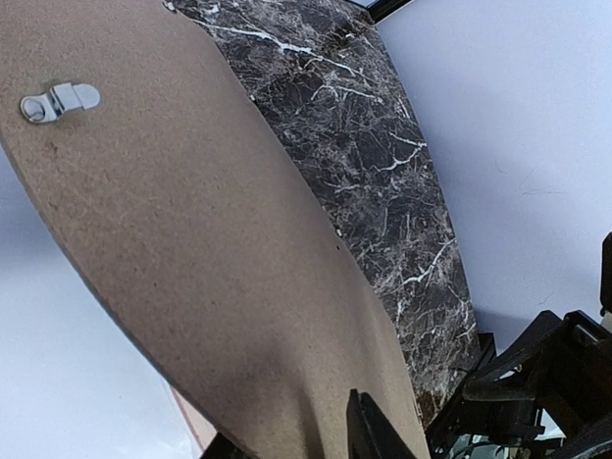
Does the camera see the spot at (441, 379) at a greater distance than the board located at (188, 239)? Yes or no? Yes.
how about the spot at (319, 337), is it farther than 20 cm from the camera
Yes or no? No.
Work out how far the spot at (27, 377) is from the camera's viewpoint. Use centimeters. Roughly 15.3 cm from the viewpoint.
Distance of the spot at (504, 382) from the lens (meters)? About 0.181 m.
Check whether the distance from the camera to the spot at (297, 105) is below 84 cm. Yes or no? Yes.
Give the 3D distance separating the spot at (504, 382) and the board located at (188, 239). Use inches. ~8.3 in
